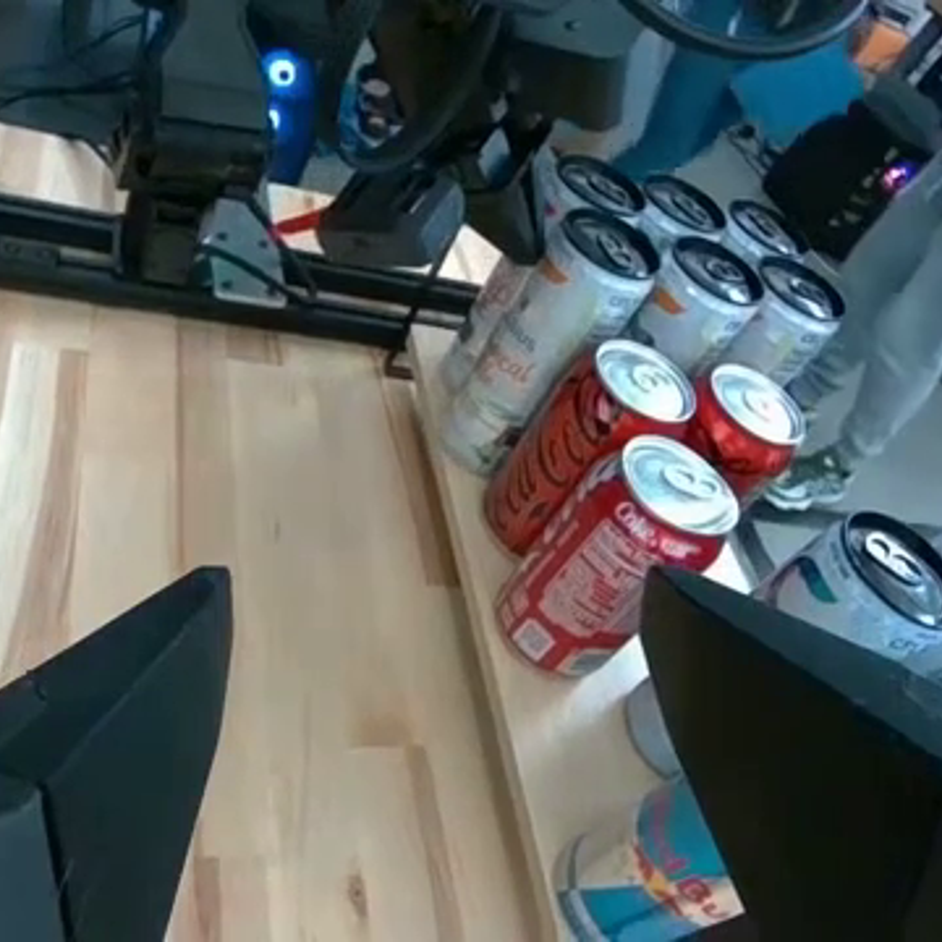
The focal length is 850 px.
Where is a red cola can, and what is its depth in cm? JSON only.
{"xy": [624, 396], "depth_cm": 39.5}
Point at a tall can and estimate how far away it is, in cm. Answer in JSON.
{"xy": [867, 584], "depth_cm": 31.6}
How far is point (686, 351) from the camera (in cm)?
44.5
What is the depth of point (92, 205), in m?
0.619
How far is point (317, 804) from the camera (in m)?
0.395
